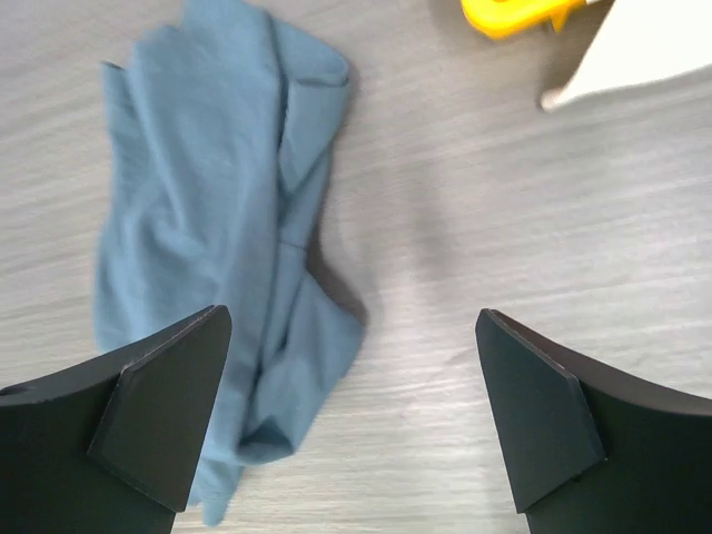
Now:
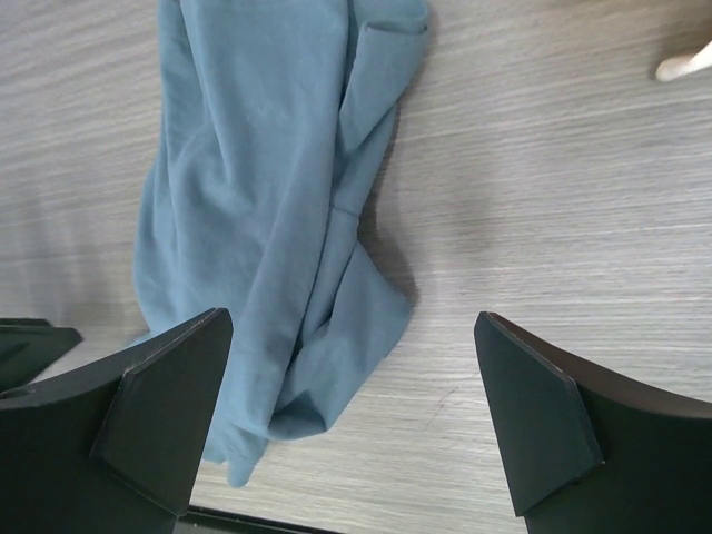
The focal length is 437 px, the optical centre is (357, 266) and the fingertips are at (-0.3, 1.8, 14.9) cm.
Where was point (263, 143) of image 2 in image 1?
[210, 190]
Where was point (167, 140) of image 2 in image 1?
[119, 195]
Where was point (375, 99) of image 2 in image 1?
[309, 144]
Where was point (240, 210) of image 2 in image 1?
[194, 253]
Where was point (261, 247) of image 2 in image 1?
[217, 285]
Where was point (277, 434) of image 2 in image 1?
[246, 458]
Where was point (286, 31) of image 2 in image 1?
[224, 90]
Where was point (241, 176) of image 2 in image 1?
[193, 221]
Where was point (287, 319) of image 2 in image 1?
[246, 348]
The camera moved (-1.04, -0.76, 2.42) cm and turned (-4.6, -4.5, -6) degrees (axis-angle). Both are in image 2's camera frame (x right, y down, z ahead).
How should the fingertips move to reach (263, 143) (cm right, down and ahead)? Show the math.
In image 1: (210, 190)
Lens distortion: small
Corrected for the turn = (210, 190) rotated by (4.6, 4.5, 6) degrees = (255, 142)
Parallax in x = 255 - 263 = -8 px, too small to triangulate
Depth ≈ 26.7 cm
Right of the camera = (x - centre x) × depth / focal length = (263 - 357) × 26.7 / 437 = -5.7 cm
Down from the camera = (y - centre y) × depth / focal length = (143 - 266) × 26.7 / 437 = -7.5 cm
Offset = (right, down, depth) - fingertips = (-5.7, -7.5, 26.7) - (-0.3, 1.8, 14.9) = (-5.4, -9.3, 11.8) cm
Would closing now pinch that exact spot? no
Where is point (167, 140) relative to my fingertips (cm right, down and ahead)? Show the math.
In image 1: (119, 195)
Lens distortion: small
Corrected for the turn = (119, 195) rotated by (4.6, 4.5, 6) degrees = (168, 139)
Parallax in x = 168 - 167 = 1 px, too small to triangulate
Depth ≈ 30.1 cm
Right of the camera = (x - centre x) × depth / focal length = (167 - 357) × 30.1 / 437 = -13.1 cm
Down from the camera = (y - centre y) × depth / focal length = (140 - 266) × 30.1 / 437 = -8.7 cm
Offset = (right, down, depth) - fingertips = (-13.1, -8.7, 30.1) - (-0.3, 1.8, 14.9) = (-12.8, -10.5, 15.2) cm
Would closing now pinch that exact spot? no
